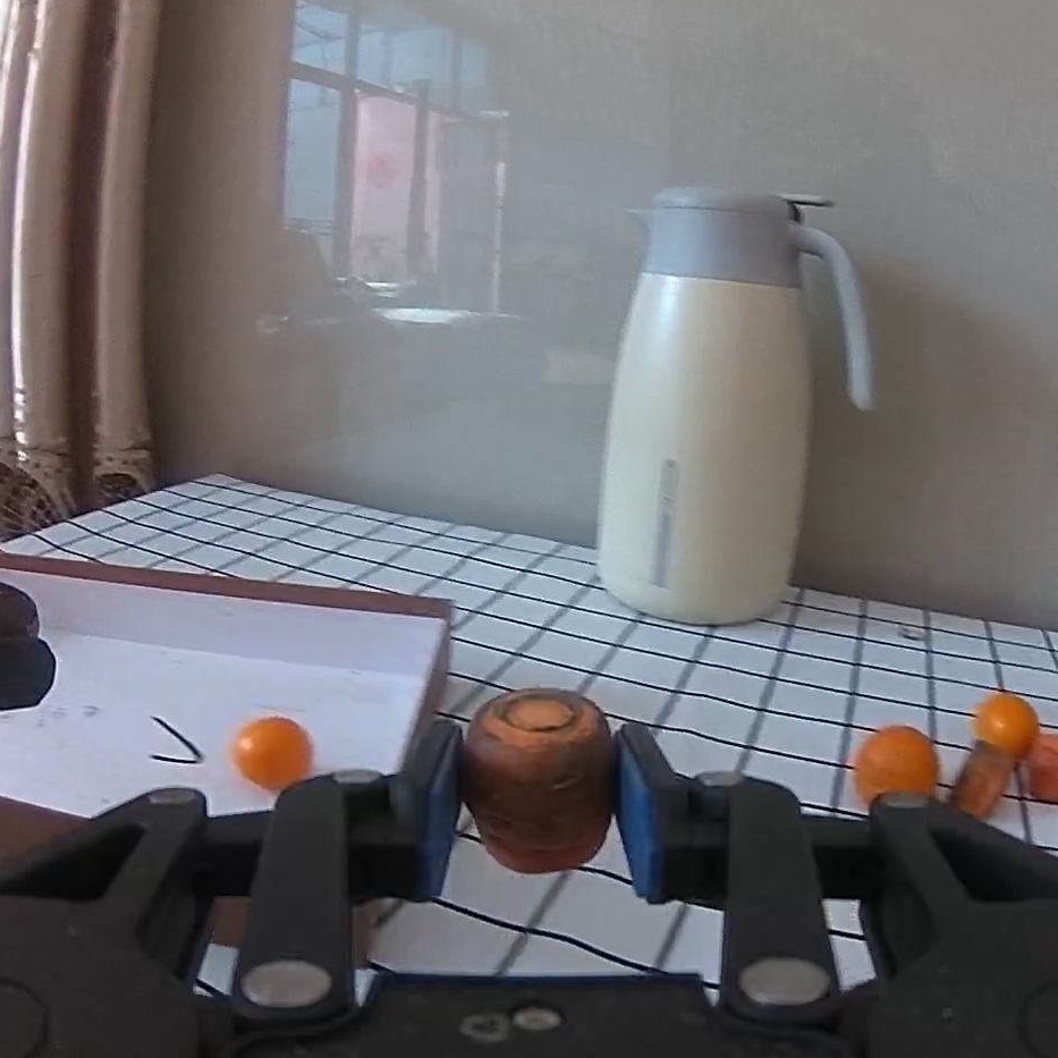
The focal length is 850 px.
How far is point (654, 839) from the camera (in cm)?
9.9
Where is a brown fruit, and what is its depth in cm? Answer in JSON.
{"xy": [536, 772], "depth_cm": 12.8}
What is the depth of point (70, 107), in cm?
67.5
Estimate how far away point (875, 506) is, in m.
0.60
